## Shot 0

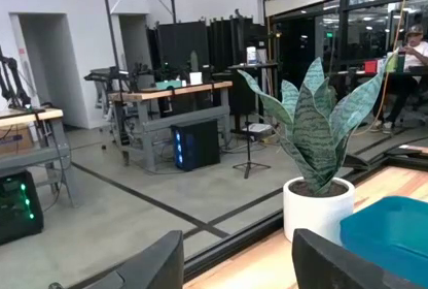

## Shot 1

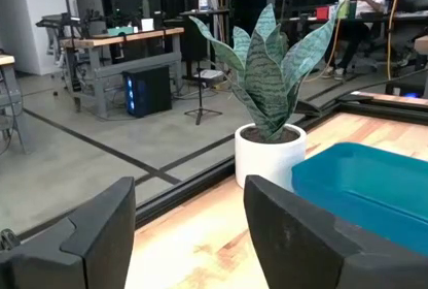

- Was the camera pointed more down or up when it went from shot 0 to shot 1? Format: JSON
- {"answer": "down"}
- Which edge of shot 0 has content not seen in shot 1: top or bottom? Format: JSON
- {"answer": "top"}
